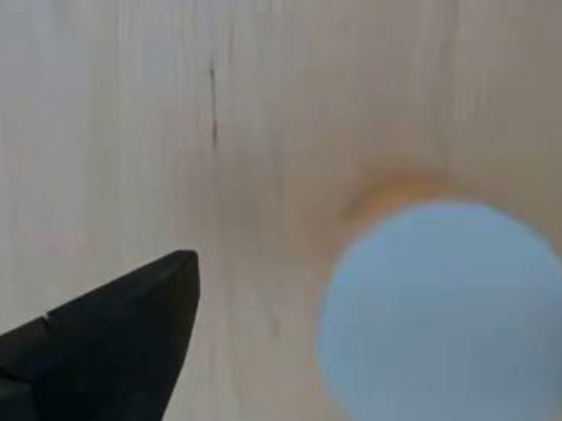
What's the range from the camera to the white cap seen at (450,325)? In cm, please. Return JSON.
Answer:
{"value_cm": 8.8}
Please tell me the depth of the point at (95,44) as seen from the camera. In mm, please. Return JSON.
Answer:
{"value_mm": 156}
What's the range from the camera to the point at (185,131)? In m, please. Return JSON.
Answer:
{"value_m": 0.157}
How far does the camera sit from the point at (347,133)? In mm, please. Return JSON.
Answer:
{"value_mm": 151}
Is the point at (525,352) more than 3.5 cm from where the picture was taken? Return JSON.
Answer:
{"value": true}
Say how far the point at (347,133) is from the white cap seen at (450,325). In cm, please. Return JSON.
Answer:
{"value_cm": 7.6}
